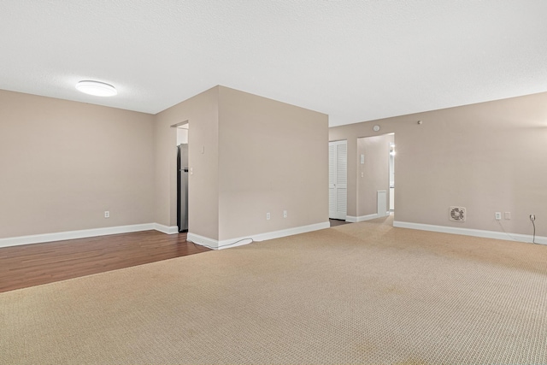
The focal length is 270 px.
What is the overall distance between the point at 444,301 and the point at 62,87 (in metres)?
5.58

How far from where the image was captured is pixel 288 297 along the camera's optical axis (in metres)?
2.34

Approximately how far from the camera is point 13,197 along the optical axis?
4359mm

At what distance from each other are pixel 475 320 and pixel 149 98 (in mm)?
5190

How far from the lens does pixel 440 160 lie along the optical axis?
5414 mm

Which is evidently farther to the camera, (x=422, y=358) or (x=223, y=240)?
(x=223, y=240)

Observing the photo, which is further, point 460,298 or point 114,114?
point 114,114

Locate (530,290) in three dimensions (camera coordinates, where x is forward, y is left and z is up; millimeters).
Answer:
(2500, -2369, -993)

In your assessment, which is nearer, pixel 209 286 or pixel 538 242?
pixel 209 286

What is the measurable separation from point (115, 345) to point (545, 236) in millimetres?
5974

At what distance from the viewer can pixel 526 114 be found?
4535 mm

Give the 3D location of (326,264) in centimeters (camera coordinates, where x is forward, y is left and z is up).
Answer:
(328, -64, -99)

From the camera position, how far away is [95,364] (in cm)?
149

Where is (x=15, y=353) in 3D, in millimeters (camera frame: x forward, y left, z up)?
(1589, 1511, -1002)

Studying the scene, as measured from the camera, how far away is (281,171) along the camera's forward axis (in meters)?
4.95

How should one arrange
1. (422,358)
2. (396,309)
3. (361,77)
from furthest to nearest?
(361,77) → (396,309) → (422,358)

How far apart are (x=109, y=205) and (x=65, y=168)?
38.8 inches

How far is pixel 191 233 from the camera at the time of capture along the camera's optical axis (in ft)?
15.2

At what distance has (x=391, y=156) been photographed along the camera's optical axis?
9.20m

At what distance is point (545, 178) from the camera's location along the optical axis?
4.37 metres

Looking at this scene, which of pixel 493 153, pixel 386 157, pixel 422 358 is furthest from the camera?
pixel 386 157

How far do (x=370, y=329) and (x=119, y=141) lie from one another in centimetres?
552

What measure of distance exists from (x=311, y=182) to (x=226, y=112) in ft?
7.59
